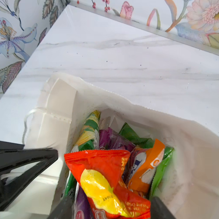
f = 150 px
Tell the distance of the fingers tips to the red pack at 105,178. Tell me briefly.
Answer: 63 mm in a straight line.
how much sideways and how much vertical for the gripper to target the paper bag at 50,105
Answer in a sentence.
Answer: That's 65 mm to the left and 28 mm up.
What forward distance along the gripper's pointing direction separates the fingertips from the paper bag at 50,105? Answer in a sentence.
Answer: I'd say 97 mm.
